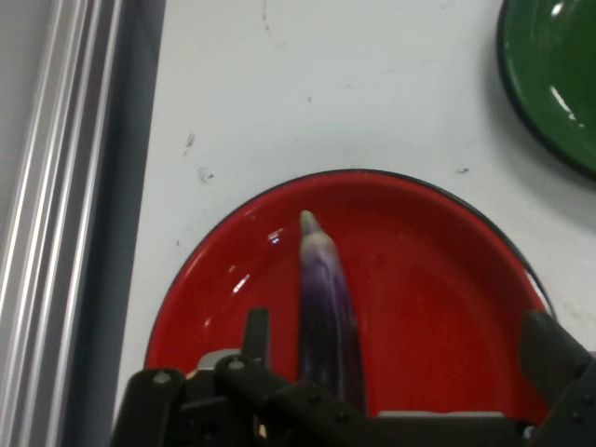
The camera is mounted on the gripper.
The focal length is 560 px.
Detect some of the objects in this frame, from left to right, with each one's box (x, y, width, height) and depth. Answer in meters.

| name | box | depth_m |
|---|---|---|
| red plate | [145, 170, 403, 252] | 0.321 |
| purple eggplant | [299, 210, 67, 202] | 0.306 |
| green plate | [497, 0, 99, 178] | 0.338 |

